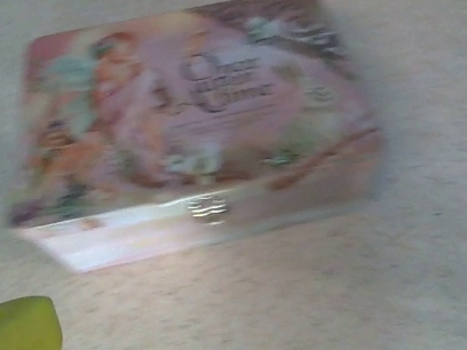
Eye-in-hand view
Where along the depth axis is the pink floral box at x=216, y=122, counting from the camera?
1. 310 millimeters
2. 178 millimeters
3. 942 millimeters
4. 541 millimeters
1. 310 millimeters

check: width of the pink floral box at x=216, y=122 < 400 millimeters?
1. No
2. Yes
2. Yes

